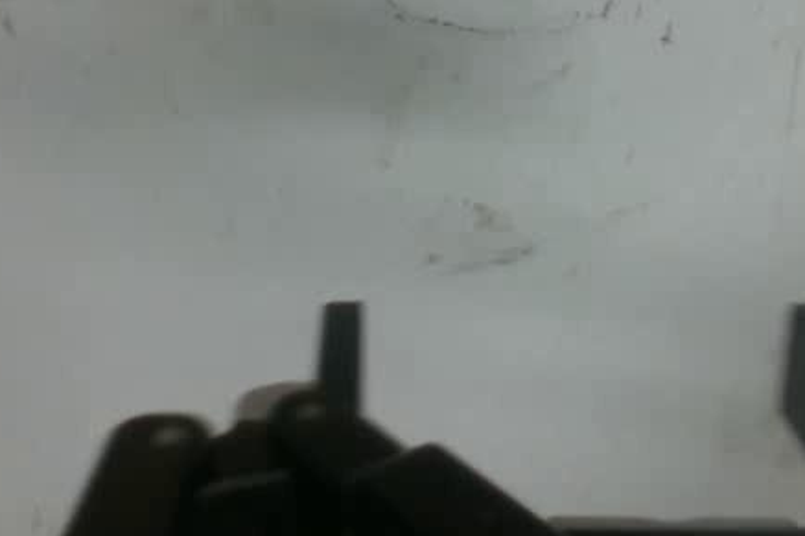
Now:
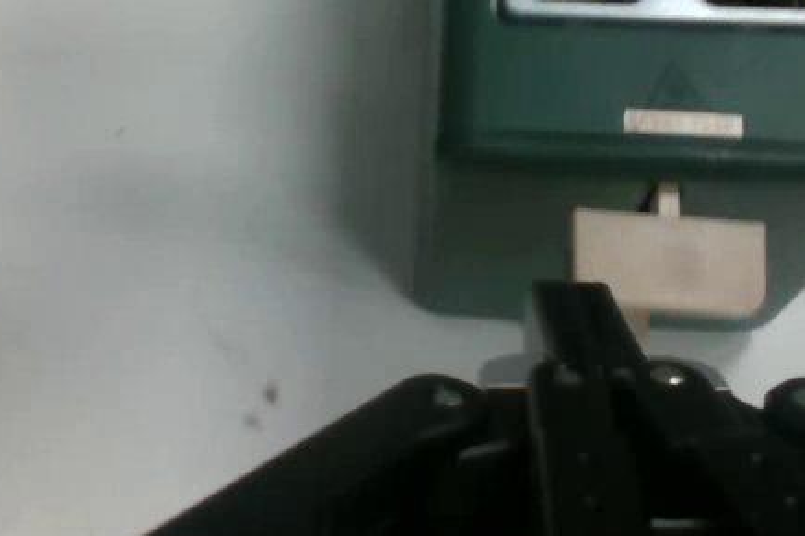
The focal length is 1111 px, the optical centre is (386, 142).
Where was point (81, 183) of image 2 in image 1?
out of view
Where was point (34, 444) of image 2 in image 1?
out of view
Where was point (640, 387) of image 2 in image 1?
on the gripper
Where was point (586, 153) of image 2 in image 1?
out of view
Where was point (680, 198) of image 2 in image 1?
out of view
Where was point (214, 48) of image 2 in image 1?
out of view
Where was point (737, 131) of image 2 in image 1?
out of view
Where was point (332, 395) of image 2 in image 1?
out of view
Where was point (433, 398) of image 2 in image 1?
on the gripper
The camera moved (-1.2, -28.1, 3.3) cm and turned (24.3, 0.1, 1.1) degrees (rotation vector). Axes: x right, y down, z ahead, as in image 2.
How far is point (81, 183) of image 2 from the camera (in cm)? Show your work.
In image 1: out of view, so can't triangulate
Depth ≈ 45.2 cm
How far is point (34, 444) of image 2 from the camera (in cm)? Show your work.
In image 1: out of view, so can't triangulate
Depth ≈ 40.8 cm
